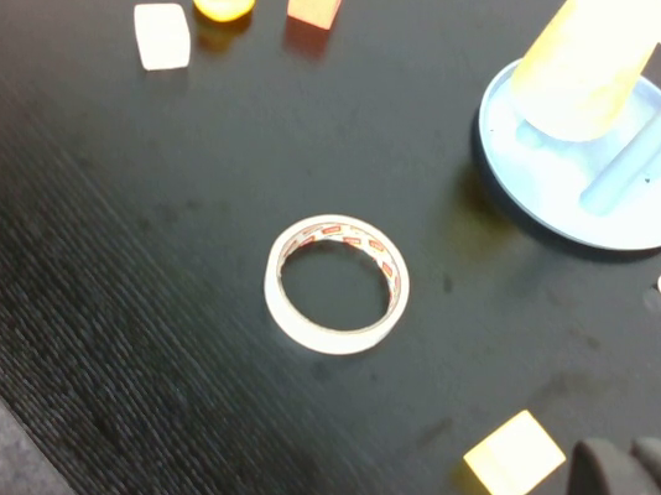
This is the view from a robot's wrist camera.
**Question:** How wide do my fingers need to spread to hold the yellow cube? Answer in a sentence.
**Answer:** Side to side, the width of the yellow cube is about 48mm.

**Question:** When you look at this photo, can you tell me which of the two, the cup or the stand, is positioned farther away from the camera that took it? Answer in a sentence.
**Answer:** From the camera's viewpoint, the farther of the cup and the stand is the stand.

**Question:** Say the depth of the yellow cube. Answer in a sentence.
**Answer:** By my estimate, the yellow cube is 425mm from the camera.

